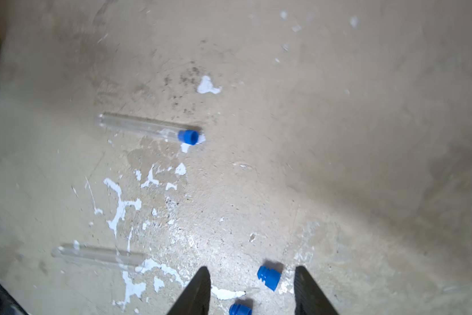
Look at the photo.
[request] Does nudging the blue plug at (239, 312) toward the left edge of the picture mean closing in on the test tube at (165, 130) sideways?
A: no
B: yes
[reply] B
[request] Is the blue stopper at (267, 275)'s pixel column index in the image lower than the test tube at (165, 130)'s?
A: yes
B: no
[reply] B
